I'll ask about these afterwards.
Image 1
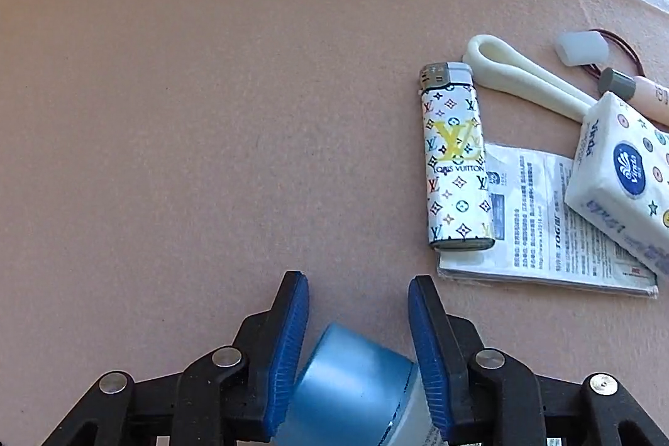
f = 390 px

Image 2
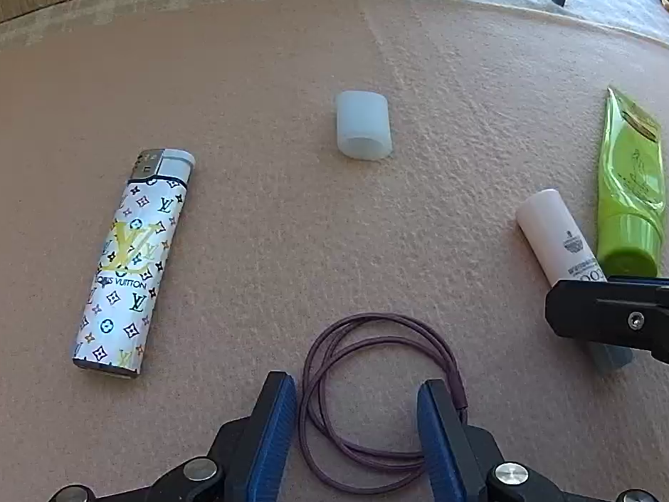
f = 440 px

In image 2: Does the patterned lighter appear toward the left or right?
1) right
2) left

2

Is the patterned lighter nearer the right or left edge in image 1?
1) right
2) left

1

